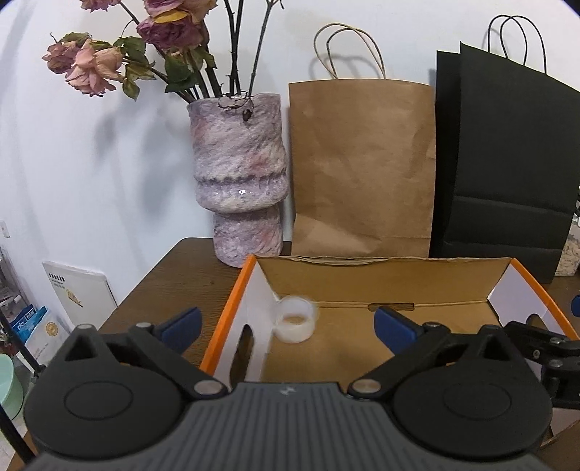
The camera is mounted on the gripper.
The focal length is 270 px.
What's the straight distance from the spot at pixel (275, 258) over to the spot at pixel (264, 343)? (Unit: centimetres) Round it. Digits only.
9
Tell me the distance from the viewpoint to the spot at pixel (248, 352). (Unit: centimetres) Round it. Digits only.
21
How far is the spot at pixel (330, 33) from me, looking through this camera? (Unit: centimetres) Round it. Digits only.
31
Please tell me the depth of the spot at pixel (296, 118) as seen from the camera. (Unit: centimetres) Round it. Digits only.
35
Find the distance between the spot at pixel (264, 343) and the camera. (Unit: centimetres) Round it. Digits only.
25
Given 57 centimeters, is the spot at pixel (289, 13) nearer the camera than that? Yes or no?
yes
